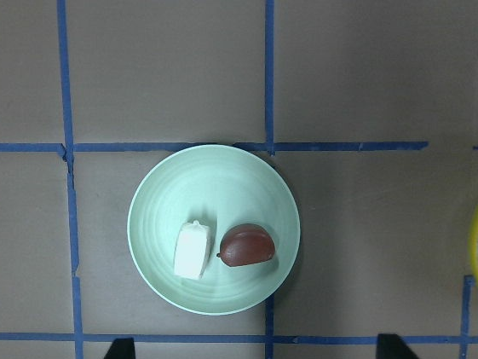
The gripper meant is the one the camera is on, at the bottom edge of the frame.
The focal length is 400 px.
Does the TCP fall short of the pale green plate @ <218, 185> after 40 centimetres along its heading?
1. No
2. Yes
1

How much higher or lower than the tool line is the pale green plate @ <218, 185>, as seen by the wrist camera?
1. 5 centimetres down
2. 5 centimetres up
2

How far is the pale green plate @ <218, 185> laterally from where the fingertips are (centimeters)? Roughly is fine.
2 centimetres left

